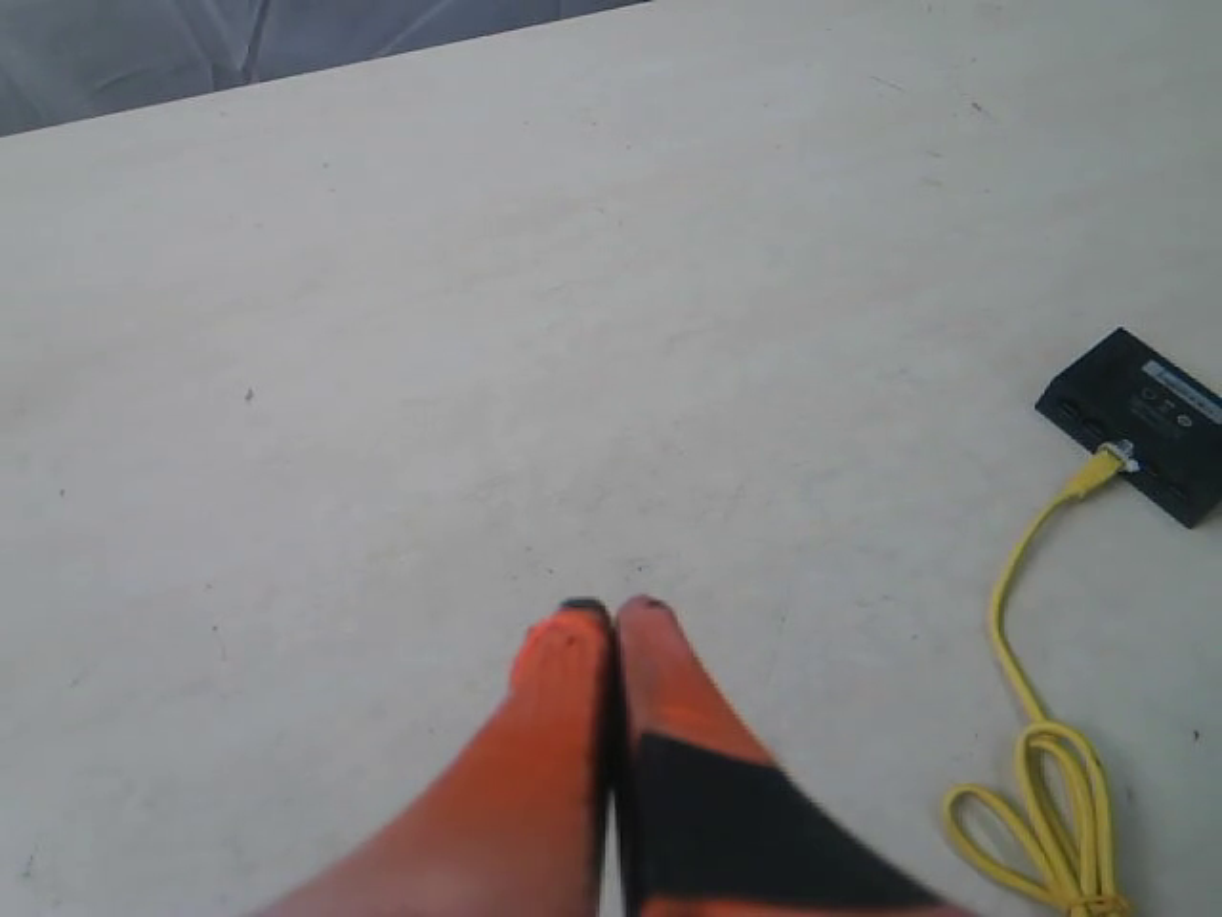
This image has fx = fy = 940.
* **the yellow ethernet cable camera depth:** 32.2 centimeters.
